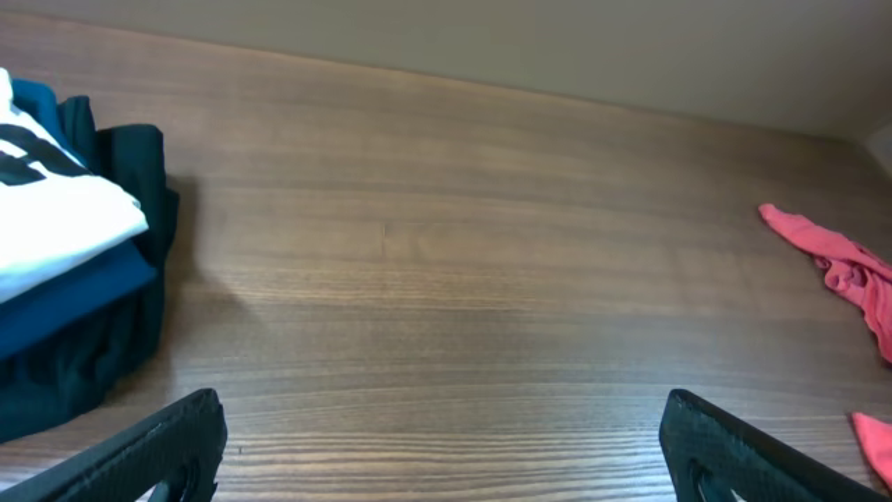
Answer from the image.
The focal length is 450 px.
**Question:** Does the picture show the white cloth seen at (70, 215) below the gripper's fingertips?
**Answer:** no

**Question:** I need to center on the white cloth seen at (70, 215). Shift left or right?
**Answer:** left

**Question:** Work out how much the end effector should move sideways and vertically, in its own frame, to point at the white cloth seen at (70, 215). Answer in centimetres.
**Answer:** left by 23.6, down by 3.1

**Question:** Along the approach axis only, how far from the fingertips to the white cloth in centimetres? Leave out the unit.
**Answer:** 19.0

